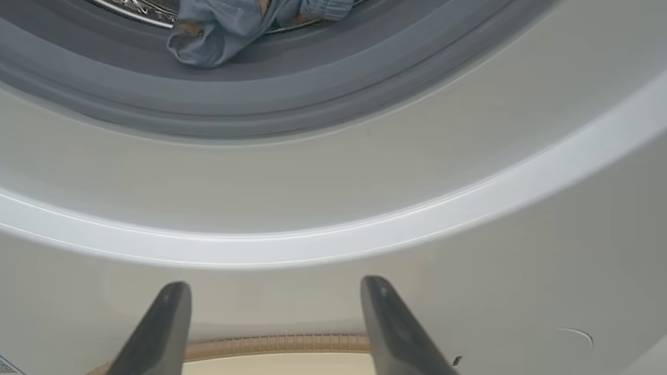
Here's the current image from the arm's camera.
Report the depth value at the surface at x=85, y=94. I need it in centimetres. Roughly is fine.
Looks like 21 centimetres.

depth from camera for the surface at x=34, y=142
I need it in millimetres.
It's roughly 216 millimetres from the lens.

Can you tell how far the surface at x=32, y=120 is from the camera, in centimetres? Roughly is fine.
Approximately 21 centimetres.

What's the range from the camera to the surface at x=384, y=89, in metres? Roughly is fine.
Approximately 0.22 metres.

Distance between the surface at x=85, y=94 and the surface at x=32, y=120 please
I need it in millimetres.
They're about 32 millimetres apart.

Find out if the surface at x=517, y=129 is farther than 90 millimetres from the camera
yes

